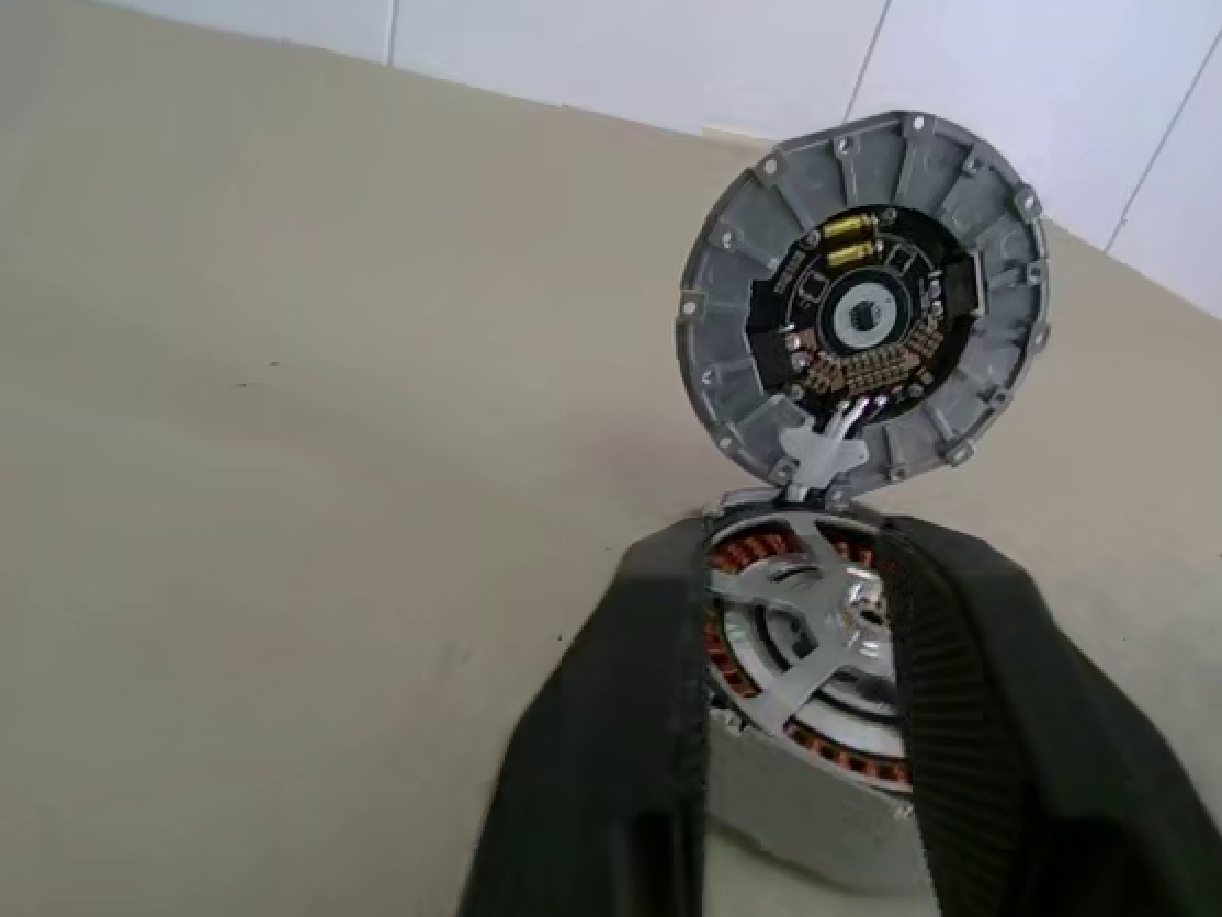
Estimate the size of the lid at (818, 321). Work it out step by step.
Real size ≈ 9.0 cm
Edge pixels: (683, 372), (1043, 239)
Size in the image = √((1043 − 683)² + (372 − 239)²) = 384 px
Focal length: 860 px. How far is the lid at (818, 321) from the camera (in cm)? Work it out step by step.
Distance = focal length × real size ÷ size in the image = 860 × 9.0 ÷ 384 = 20.2 cm
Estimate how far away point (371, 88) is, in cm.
50.3
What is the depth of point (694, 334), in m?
0.193
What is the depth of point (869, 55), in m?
0.669
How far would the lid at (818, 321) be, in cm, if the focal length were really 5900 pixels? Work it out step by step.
Distance = focal length × real size ÷ size in the image = 5900 × 9.0 ÷ 384 = 138.3 cm
